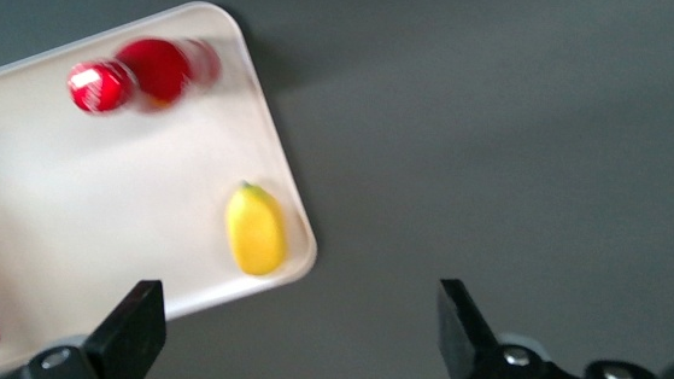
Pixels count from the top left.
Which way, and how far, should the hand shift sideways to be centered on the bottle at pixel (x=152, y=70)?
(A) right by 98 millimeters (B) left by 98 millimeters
B
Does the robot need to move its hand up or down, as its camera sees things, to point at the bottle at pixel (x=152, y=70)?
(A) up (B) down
A
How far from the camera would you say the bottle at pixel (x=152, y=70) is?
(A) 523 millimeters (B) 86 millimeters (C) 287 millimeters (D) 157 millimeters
C
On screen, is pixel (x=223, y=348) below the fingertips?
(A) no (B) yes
B
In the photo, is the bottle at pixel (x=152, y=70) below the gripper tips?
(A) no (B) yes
A
